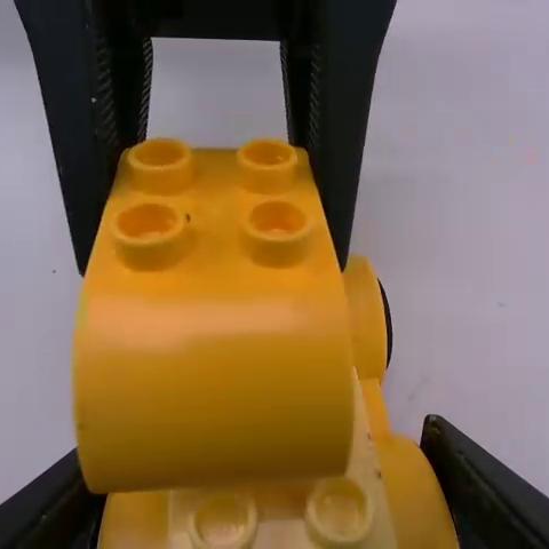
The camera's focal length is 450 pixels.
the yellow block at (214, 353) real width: 3.3 centimetres.
